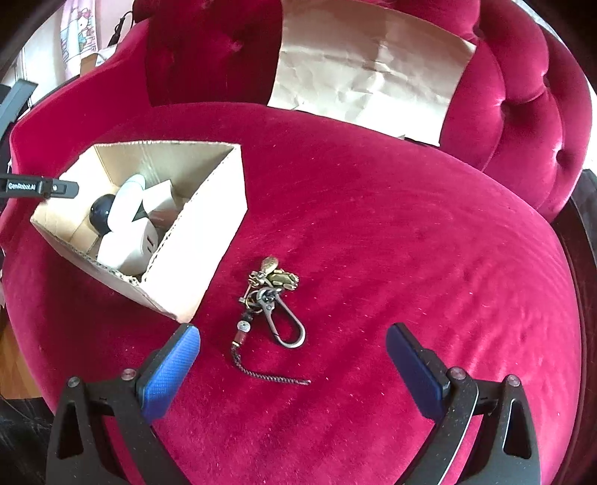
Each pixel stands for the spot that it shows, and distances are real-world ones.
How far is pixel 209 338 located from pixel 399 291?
0.488 feet

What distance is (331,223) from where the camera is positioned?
0.662ft

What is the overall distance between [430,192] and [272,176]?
18.7 cm

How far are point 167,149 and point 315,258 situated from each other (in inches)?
6.29

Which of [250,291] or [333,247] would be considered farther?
[333,247]

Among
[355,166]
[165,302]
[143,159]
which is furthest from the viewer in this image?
[355,166]

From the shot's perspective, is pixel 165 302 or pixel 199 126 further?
pixel 199 126

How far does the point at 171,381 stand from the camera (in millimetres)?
75

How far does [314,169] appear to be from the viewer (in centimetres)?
24.1

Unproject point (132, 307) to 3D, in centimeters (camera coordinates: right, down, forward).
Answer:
(-13.2, 3.8, 14.9)

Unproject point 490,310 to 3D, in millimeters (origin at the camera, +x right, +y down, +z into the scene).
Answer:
(192, 49, 163)

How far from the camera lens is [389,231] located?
20.0 centimetres

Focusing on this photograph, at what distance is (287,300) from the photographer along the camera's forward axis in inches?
6.53

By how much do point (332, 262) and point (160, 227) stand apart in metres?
0.154

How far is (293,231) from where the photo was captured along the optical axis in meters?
0.196

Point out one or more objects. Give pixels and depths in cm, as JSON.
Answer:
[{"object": "small cardboard box", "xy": [209, 227], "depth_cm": 14.2}, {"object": "brass keychain", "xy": [270, 294], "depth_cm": 15.9}]

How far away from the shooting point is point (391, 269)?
0.181m

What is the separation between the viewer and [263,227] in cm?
19.7
